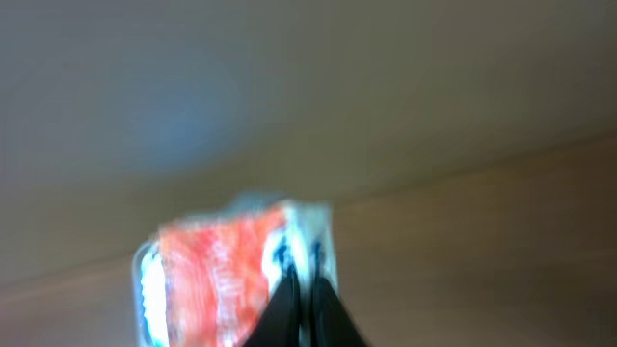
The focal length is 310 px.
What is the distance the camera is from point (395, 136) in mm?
274

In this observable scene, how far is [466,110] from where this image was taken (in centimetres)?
25.9

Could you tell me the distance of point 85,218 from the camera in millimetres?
324

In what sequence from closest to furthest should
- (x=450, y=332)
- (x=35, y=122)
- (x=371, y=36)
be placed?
(x=371, y=36)
(x=35, y=122)
(x=450, y=332)

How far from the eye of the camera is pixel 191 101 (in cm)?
22.5

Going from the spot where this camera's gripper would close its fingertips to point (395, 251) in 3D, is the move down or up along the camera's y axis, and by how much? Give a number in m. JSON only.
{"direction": "down", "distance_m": 0.043}

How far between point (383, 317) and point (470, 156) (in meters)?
0.175

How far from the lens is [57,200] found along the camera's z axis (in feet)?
0.974

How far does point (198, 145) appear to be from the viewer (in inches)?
10.21

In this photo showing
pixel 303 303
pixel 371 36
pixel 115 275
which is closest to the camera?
pixel 303 303

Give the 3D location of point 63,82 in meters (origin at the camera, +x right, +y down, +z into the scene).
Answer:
(-0.160, -0.059, 0.204)

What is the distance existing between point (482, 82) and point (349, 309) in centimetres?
22.4

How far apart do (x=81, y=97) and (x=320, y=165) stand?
0.192 m

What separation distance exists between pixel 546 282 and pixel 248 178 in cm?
27.1

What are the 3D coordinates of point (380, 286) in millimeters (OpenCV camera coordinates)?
(70, 108, 293)

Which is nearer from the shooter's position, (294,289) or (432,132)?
(294,289)

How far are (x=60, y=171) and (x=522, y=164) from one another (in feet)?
1.435

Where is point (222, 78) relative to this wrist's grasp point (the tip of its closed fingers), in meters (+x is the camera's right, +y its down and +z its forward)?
(-0.057, -0.099, 0.119)

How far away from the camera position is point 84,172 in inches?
10.64

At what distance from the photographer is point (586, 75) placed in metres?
0.243

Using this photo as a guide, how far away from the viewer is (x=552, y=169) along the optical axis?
309 mm

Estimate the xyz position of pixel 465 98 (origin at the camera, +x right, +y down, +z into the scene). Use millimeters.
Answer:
(128, -59, 249)

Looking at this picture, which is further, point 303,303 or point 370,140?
point 370,140

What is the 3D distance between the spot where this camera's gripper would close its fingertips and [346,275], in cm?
22.8

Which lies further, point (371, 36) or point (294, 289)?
point (371, 36)

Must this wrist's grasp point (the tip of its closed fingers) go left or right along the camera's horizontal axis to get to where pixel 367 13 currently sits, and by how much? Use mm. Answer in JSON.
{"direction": "right", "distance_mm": 38}

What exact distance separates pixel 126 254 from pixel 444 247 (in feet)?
1.222
